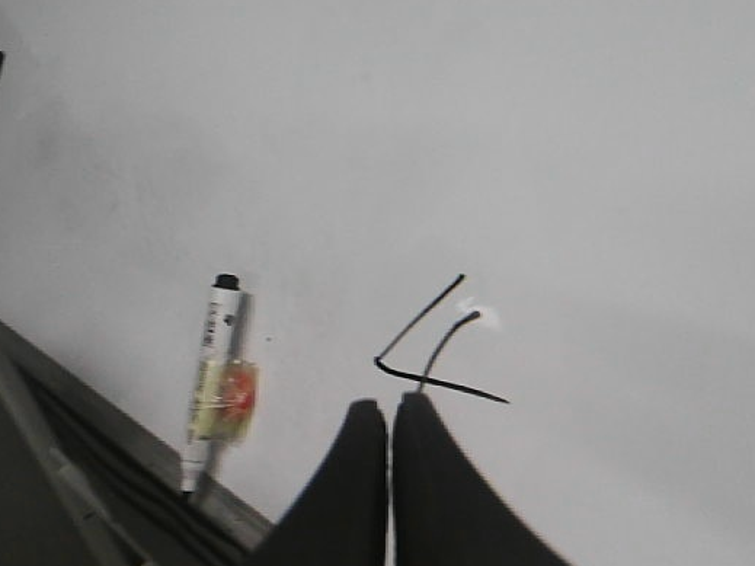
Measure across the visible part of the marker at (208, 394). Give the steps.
True size ≈ 13.0 cm
Opposite edges: (190, 497), (230, 275)
Size in the image = √((230 - 190)² + (497 - 275)²) = 226 px
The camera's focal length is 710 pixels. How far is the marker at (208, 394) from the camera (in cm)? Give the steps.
Distance = focal length × true size / size in the image = 710 × 13.0 / 226 = 40.8 cm
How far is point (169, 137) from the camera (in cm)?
50.5
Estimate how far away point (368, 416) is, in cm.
10.4
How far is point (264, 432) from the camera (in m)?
0.405
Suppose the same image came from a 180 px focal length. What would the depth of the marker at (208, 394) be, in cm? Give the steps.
Distance = focal length × true size / size in the image = 180 × 13.0 / 226 = 10.4 cm
